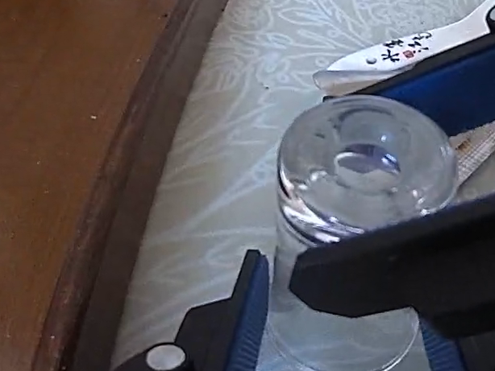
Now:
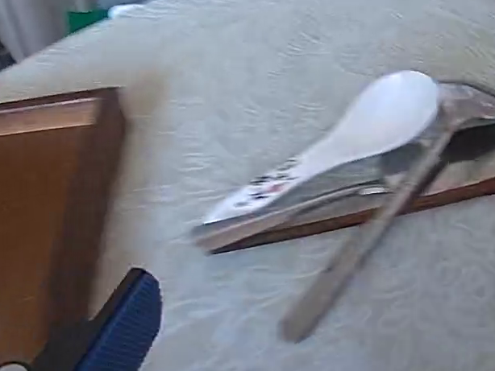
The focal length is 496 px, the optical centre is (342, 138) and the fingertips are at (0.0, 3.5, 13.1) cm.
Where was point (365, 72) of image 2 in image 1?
out of view
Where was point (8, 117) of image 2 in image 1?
out of view
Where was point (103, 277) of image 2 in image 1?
[196, 109]
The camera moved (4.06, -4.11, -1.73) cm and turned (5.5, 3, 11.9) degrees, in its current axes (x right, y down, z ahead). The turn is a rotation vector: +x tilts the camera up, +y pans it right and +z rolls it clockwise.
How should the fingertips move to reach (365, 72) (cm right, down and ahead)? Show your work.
In image 1: out of view, so can't triangulate
Estimated depth ~ 30.3 cm
Right of the camera = (x - centre x) * depth / focal length = (365 - 342) * 30.3 / 496 = 1.4 cm
Down from the camera = (y - centre y) * depth / focal length = (72 - 138) * 30.3 / 496 = -4.0 cm
From the fingertips = (right, down, depth) - fingertips = (1.4, -4.0, 30.3) - (0.0, 3.5, 13.1) = (1.4, -7.5, 17.2) cm
Would closing now pinch that exact spot? no
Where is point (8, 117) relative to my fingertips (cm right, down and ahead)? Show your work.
In image 1: out of view, so can't triangulate
Estimated depth ~ 23.9 cm
Right of the camera ~ -19.2 cm
Down from the camera ~ -1.2 cm
From the fingertips = (right, down, depth) - fingertips = (-19.2, -1.2, 23.9) - (0.0, 3.5, 13.1) = (-19.2, -4.7, 10.8) cm
Would closing now pinch that exact spot? no
